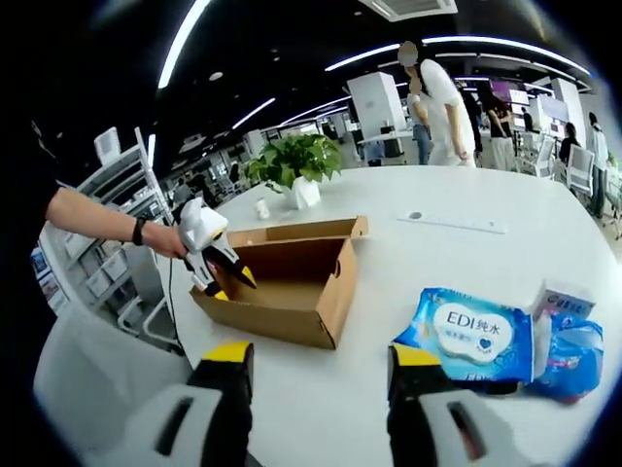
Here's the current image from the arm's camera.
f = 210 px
the surface at (334,117) z distance from camera	527 cm.
lens-to-surface at (378,142) distance	378 cm.
distance camera to the surface at (373,174)	97 cm.
lens-to-surface at (166,366) distance	26 cm.
Euclidean distance the surface at (166,366) to the surface at (371,90)	605 cm.
the surface at (215,330) depth	36 cm.
nearer the camera, the surface at (371,90) or the surface at (436,354)	The surface at (436,354).
